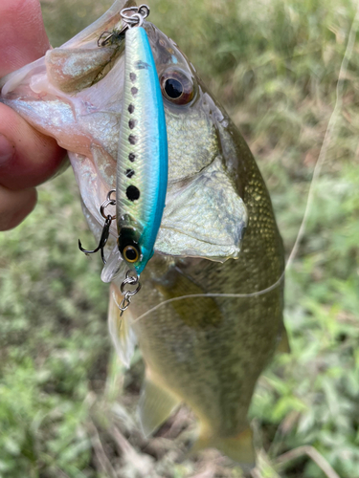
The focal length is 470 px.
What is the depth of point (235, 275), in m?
0.15
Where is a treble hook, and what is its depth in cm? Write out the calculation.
Pixel: (104, 228)
Edges: (93, 253), (114, 189)
Size in the image = √((114 − 93)² + (253 − 189)²) = 67 px
Actual size ≈ 1.6 cm
Depth = focal length × actual size ÷ size in the image = 470 × 1.6 ÷ 67 = 11.2 cm
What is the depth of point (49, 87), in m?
0.12
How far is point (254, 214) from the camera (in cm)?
15.0
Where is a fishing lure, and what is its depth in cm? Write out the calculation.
Pixel: (136, 154)
Edges: (124, 309), (142, 5)
Size in the image = √((142 − 124)² + (309 − 5)²) = 305 px
Actual size ≈ 6.4 cm
Depth = focal length × actual size ÷ size in the image = 470 × 6.4 ÷ 305 = 9.9 cm
